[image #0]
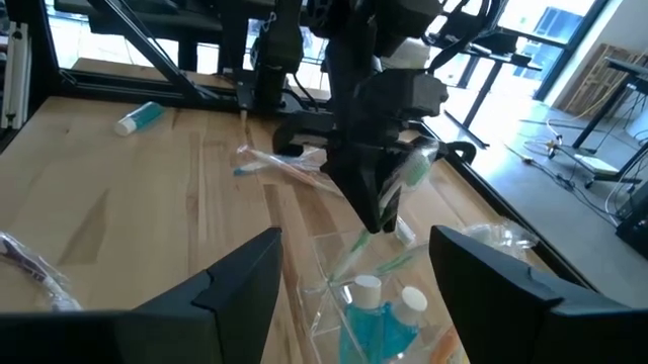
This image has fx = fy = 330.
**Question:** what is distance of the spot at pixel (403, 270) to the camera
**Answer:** 41.5 cm.

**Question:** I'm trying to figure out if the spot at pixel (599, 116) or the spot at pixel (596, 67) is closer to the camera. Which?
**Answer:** The spot at pixel (599, 116).

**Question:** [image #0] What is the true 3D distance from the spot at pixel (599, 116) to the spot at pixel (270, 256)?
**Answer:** 438.1 cm.

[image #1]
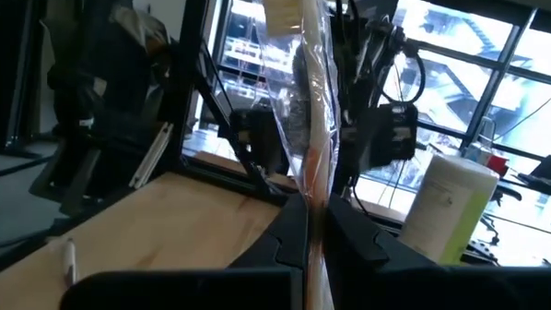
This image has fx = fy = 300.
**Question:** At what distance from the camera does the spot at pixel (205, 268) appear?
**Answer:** 42.2 cm.

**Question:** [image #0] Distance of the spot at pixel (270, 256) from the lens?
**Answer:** 8.9 cm.

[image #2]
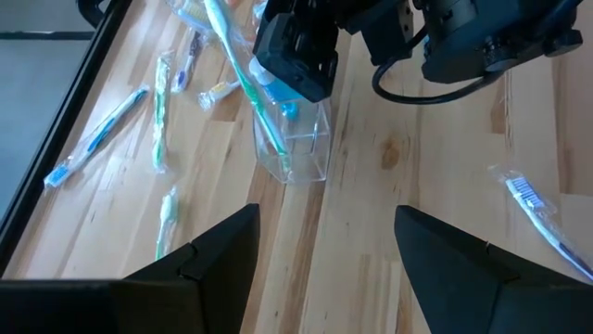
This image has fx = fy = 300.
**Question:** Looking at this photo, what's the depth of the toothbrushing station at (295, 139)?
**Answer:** 36.2 cm.

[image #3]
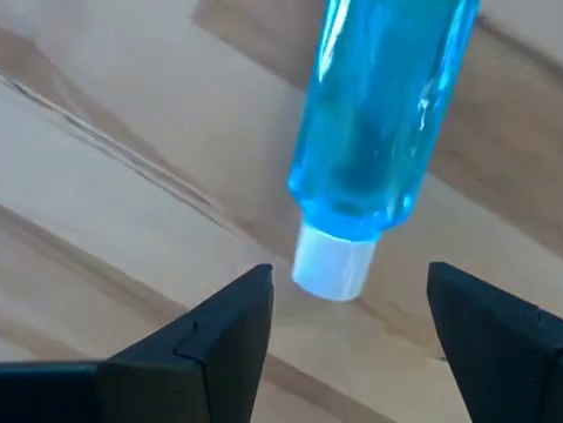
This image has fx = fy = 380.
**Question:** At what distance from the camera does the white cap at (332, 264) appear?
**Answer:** 10.6 cm.

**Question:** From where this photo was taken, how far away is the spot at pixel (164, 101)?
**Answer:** 12.1 cm.

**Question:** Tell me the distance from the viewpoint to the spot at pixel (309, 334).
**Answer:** 14.0 cm.

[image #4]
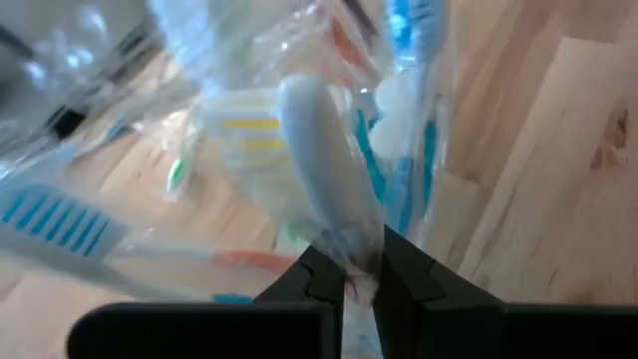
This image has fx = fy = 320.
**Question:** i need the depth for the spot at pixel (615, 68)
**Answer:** 21.0 cm.

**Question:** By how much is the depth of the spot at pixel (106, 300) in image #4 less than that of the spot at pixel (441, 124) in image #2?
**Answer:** 8.7 cm.

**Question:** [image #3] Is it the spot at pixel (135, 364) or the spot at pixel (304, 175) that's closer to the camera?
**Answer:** The spot at pixel (135, 364).

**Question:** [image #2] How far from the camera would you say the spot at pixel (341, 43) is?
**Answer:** 39.7 cm.

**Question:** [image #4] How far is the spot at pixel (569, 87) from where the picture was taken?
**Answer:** 21.3 cm.

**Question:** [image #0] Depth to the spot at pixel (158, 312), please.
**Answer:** 5.5 cm.

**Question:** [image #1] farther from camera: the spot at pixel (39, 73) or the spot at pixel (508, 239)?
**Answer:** The spot at pixel (508, 239).

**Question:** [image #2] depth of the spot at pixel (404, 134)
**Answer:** 33.4 cm.

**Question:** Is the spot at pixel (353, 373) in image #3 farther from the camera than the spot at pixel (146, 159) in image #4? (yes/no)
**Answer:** No.

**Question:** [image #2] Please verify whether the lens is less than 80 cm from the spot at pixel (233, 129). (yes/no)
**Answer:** Yes.

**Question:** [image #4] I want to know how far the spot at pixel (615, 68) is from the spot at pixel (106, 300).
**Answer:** 39.3 cm.

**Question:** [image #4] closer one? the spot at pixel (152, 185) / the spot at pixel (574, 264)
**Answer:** The spot at pixel (574, 264).

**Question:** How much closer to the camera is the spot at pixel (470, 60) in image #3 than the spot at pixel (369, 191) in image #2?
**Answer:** 22.2 cm.

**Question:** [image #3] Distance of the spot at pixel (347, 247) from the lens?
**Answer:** 10.3 cm.

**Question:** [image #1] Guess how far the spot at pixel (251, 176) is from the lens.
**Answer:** 66.5 cm.

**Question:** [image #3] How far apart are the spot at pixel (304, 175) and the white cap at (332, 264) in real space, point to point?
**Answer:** 2.6 cm.

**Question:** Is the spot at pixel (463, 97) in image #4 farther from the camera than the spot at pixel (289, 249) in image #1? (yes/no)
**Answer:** Yes.

